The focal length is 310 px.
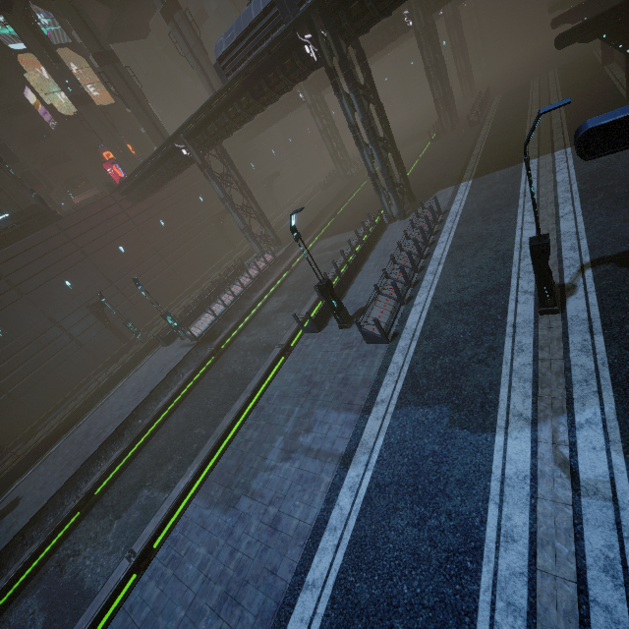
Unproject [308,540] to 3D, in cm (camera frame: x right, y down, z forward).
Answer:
(-16, 567, 790)

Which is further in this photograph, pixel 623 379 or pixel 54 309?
pixel 54 309

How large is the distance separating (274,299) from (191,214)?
72.1 ft

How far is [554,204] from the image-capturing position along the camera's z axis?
14.0 meters

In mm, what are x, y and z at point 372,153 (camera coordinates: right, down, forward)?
(3809, -10466, 20484)

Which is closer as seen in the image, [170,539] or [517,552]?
[517,552]

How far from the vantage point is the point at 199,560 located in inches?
352

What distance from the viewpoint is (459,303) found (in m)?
12.0

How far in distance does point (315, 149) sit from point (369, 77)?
144ft

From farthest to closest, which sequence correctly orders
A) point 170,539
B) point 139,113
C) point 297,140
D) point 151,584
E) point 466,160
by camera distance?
point 297,140 > point 139,113 > point 466,160 > point 170,539 > point 151,584

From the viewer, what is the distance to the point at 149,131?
3256cm

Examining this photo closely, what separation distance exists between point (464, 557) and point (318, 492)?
12.5 ft

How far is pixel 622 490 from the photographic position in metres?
5.82

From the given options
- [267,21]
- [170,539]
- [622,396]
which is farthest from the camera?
[267,21]

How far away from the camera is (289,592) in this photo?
7199 mm

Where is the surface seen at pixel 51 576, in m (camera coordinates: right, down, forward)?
(-10.76, 10.72, 12.87)

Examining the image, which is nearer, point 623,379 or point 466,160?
point 623,379

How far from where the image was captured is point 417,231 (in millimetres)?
17281

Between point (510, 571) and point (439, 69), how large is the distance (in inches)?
1534

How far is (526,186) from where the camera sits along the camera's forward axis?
54.2 feet

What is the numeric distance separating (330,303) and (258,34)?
603 inches

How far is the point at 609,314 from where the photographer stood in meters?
8.66

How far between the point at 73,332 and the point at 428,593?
109ft
